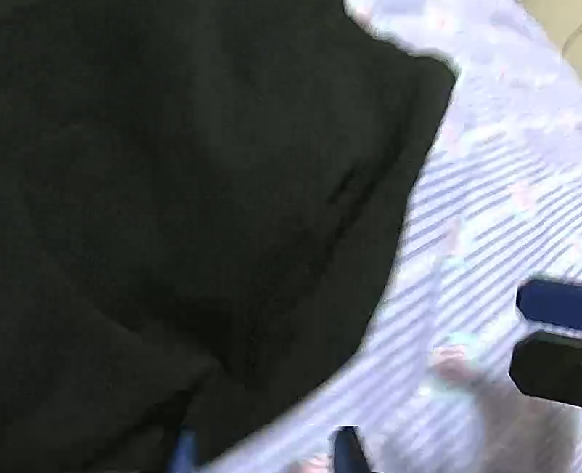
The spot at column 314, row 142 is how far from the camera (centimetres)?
18.9 centimetres.
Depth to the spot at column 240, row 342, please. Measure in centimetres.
14.6 centimetres.
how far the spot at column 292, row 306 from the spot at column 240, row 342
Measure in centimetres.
2.4 centimetres.
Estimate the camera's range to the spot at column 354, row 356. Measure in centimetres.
16.6 centimetres.
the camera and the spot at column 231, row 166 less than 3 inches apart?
No.
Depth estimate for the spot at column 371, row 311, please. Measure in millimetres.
175 millimetres.
